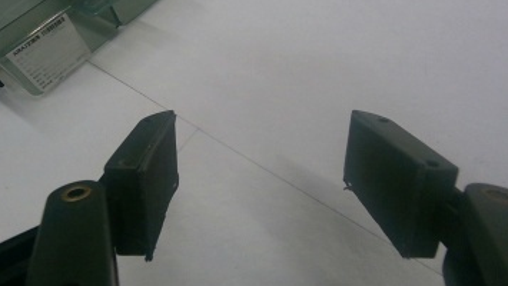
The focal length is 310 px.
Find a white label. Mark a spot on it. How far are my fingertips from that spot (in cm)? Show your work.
Where the fingertips would meet: pixel (257, 137), depth ≈ 11.2 cm
White label: pixel (46, 57), depth ≈ 15.9 cm
Ahead = object depth − fingertip depth = 15.9 − 11.2 = 4.7 cm
Right of the fingertips ≈ -10.5 cm
Down from the fingertips ≈ -3.8 cm
Straight-line distance = √(ahead² + right² + down²) = √(4.7² + (-10.5)² + (-3.8)²) = 12.1 cm
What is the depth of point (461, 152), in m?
0.126
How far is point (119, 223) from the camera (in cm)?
7.1
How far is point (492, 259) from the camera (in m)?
0.048
